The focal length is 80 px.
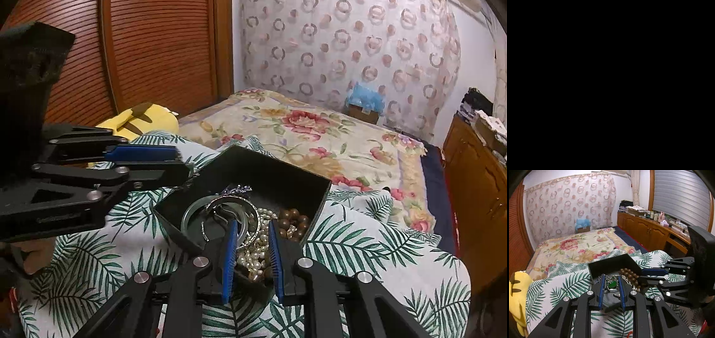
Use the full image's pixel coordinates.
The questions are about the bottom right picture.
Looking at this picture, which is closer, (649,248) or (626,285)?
(626,285)

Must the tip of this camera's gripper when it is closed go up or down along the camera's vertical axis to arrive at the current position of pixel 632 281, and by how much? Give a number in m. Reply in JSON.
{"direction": "down", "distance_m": 0.030}

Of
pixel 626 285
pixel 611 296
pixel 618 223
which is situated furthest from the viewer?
pixel 618 223

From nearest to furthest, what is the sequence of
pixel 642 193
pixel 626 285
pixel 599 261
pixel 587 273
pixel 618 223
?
1. pixel 626 285
2. pixel 599 261
3. pixel 587 273
4. pixel 642 193
5. pixel 618 223

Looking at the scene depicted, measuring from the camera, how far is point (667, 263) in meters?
0.151

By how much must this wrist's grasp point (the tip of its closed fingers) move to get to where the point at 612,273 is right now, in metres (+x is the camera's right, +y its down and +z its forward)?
(0.001, 0.015, 0.122)

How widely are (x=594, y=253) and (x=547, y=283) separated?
61.0 cm

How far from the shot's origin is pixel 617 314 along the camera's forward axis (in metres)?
0.158

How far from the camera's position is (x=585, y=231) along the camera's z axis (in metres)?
1.608

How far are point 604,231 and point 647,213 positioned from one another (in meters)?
1.084

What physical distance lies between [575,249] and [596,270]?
746mm

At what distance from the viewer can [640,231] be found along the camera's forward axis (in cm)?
147.3

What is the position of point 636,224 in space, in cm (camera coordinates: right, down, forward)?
(52.6, -70.8, 149.8)

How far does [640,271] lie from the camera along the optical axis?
0.668ft

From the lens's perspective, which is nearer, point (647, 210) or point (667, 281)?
point (667, 281)

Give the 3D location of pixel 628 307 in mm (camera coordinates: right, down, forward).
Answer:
(16, 48, 66)

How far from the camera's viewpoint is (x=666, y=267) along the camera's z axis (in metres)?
0.137

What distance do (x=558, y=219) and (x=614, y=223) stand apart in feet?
4.984

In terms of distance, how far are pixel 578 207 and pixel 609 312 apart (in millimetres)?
1980

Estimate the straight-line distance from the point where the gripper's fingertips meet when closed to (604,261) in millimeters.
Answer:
100

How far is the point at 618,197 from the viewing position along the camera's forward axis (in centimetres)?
166.2

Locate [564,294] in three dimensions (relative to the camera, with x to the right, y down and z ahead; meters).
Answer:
(-0.138, 0.106, 0.182)

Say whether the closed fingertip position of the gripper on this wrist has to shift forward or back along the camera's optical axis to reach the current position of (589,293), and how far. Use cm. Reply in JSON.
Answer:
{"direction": "back", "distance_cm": 5.3}

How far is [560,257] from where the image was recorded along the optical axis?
718mm

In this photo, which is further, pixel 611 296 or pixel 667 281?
pixel 611 296

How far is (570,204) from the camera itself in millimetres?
1298

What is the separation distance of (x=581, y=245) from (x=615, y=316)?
902 millimetres
